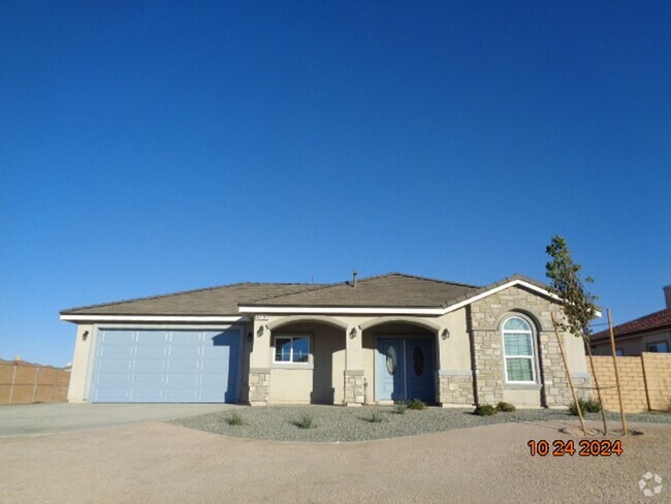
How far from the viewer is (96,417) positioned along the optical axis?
1170 cm

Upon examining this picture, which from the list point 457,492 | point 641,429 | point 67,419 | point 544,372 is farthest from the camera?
point 544,372

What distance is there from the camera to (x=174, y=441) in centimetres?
880

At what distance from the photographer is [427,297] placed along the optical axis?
53.0 feet

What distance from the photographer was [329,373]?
16047mm

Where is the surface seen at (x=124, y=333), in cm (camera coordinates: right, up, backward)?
(-788, -302, -1714)

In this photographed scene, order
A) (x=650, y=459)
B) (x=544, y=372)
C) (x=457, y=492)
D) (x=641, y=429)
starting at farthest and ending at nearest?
(x=544, y=372) > (x=641, y=429) > (x=650, y=459) > (x=457, y=492)

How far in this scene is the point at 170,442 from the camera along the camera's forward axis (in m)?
8.71

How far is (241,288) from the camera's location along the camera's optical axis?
2039cm

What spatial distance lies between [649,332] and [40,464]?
76.2 feet

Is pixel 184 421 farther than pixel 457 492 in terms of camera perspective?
Yes

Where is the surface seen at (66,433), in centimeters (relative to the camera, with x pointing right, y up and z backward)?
(-543, -366, -928)

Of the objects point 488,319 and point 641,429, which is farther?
point 488,319

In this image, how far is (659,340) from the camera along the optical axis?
20.2 metres

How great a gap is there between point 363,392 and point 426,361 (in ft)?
9.73

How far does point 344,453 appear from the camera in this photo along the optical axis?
25.8 feet

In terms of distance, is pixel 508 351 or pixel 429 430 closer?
pixel 429 430

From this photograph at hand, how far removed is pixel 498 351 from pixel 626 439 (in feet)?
19.8

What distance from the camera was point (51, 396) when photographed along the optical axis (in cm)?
2200

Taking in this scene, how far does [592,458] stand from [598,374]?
806 cm

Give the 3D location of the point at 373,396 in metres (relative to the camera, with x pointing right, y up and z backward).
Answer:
(1.29, -4.92, -15.71)

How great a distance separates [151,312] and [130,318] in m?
0.75

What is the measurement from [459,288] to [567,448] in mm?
10305
